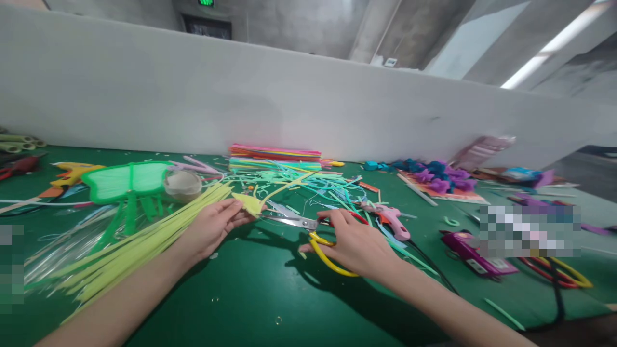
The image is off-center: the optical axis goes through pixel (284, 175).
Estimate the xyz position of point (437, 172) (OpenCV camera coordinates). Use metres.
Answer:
(0.595, -0.014, 0.598)

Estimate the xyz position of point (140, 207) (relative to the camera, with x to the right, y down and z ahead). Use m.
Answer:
(-0.310, 0.092, 0.331)

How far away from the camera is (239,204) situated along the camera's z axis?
272 mm

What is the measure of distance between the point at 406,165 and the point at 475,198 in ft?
0.81

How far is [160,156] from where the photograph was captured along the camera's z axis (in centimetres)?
52.9

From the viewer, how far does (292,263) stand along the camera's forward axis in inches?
10.76

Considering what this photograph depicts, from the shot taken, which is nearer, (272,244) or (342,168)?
(272,244)

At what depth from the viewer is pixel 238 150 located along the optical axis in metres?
0.49

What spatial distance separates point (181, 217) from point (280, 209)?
21.2 cm

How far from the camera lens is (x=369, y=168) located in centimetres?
63.7

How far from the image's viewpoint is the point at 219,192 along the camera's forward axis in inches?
15.62

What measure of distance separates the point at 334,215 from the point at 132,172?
517 mm

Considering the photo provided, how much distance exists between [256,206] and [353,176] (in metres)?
0.43

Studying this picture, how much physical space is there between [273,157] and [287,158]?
0.05 m

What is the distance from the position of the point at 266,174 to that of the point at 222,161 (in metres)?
0.18

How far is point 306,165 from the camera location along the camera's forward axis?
1.737 feet

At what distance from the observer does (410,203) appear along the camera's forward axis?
471 mm

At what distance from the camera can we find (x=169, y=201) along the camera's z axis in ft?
1.19

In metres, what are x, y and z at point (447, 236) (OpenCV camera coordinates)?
(0.377, 0.186, 0.354)
